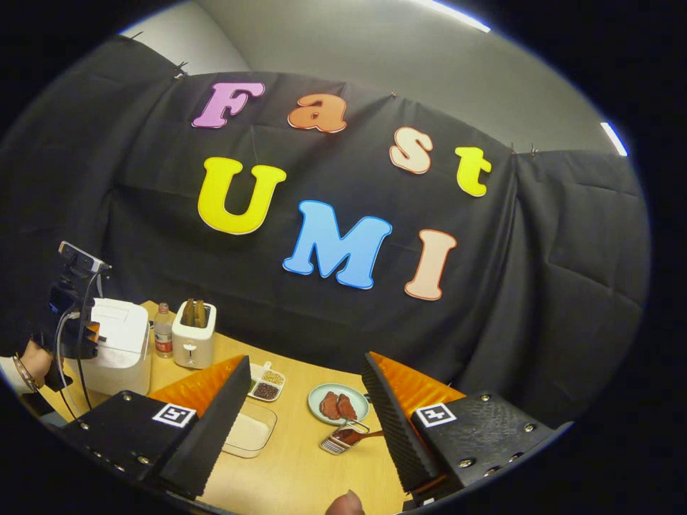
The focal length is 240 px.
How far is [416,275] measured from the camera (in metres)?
0.878

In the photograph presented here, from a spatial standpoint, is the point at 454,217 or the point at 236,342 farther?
the point at 454,217

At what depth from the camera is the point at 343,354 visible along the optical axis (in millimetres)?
890

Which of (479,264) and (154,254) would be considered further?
(479,264)

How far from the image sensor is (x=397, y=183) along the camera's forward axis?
0.834 metres

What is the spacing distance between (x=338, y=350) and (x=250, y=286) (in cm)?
46.7

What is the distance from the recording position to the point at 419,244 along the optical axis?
0.867 meters

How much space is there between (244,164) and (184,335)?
696 mm

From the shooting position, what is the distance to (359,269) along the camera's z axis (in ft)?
2.805

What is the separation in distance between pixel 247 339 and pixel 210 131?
996 mm

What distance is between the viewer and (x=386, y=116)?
2.635ft

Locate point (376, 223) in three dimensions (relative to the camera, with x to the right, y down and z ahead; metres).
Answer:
(0.122, -0.141, 0.838)

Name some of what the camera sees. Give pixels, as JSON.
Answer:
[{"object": "metal chopstick holder", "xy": [332, 445]}]

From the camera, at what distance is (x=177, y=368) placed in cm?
48.4

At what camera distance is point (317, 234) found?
2.682 ft

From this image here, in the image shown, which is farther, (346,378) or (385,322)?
(385,322)

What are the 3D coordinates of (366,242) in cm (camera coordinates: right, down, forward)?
(8.7, -6.1, 84.4)

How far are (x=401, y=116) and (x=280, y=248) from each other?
2.731 feet
